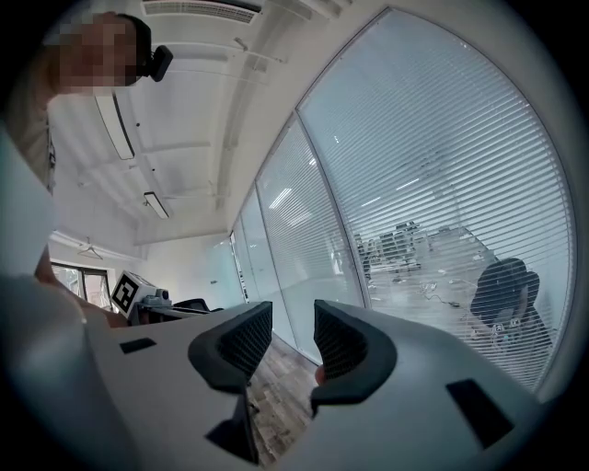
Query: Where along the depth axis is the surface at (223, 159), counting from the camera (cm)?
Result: 269.4 cm
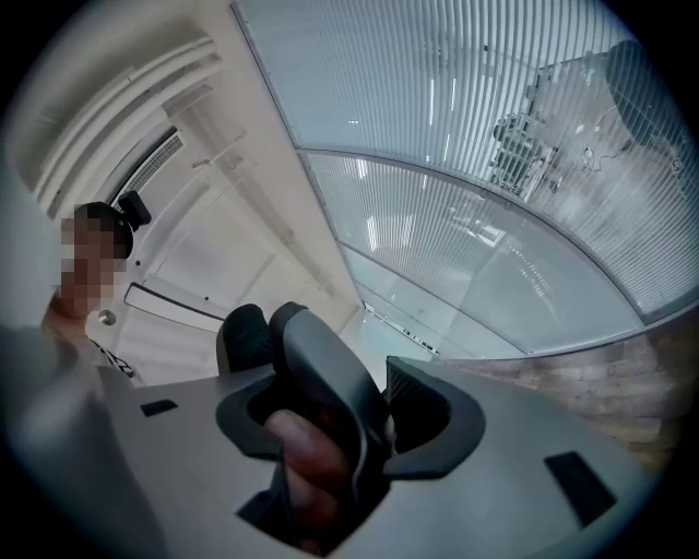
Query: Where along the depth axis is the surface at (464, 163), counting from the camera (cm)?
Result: 50.8 cm
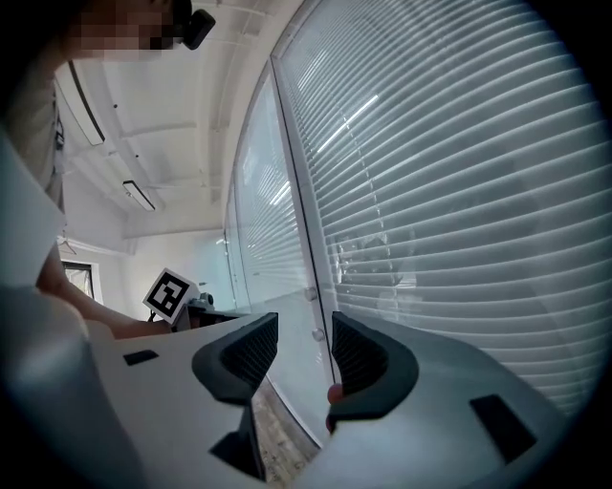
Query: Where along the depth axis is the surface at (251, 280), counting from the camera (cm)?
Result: 105.3 cm
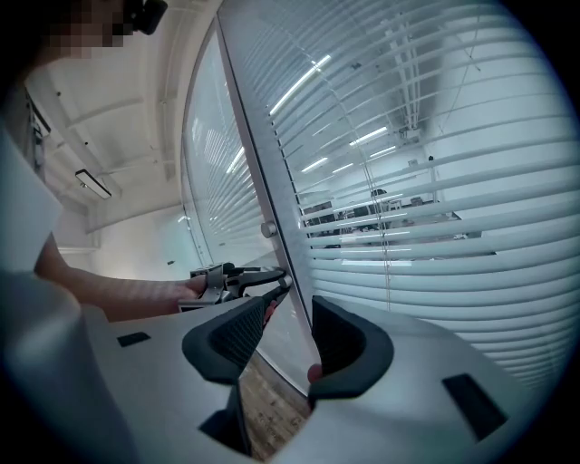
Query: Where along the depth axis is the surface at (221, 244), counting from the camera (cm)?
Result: 71.1 cm
